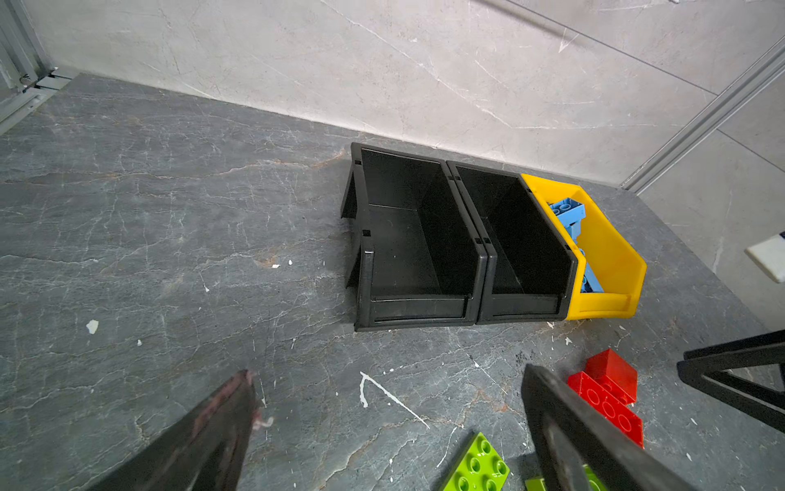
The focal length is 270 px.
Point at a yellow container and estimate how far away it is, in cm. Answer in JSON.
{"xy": [617, 263], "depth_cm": 36.3}
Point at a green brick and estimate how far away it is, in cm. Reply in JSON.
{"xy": [481, 471], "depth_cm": 20.8}
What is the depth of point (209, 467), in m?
0.08
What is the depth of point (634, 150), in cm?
66.9
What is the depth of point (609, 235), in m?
0.38
